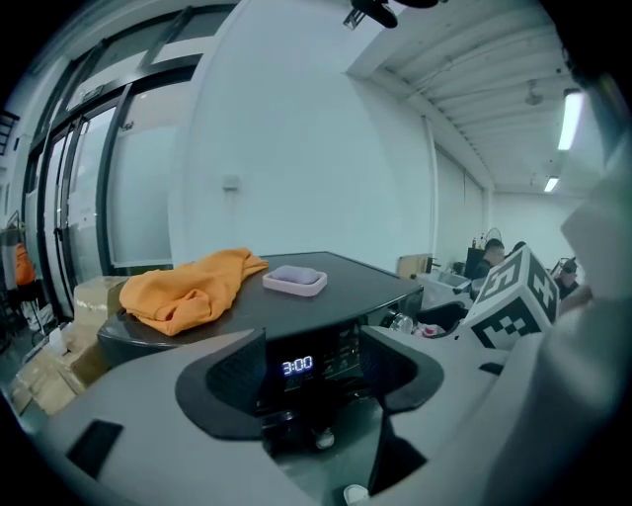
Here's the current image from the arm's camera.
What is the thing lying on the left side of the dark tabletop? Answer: It is a crumpled orange cloth.
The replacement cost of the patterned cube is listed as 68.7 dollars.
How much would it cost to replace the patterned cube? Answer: Replacing the patterned cube would cost 68.7 dollars.
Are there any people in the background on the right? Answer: Yes, there are.
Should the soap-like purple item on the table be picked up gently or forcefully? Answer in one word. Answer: Gently
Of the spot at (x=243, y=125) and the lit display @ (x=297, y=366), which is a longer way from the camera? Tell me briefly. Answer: The farther one is the spot at (x=243, y=125).
